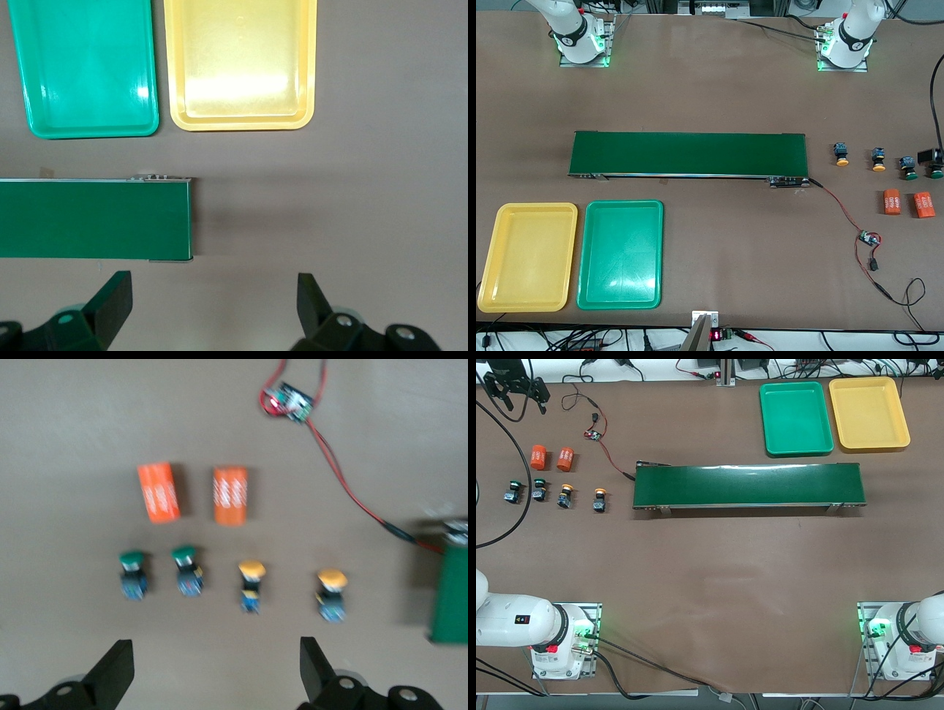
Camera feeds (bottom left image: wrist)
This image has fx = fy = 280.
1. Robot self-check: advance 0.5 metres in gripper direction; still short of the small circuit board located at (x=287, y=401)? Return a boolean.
False
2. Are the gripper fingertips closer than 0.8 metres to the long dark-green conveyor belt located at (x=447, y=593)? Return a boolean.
True
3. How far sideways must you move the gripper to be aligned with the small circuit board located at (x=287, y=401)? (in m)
Right: 0.078 metres.
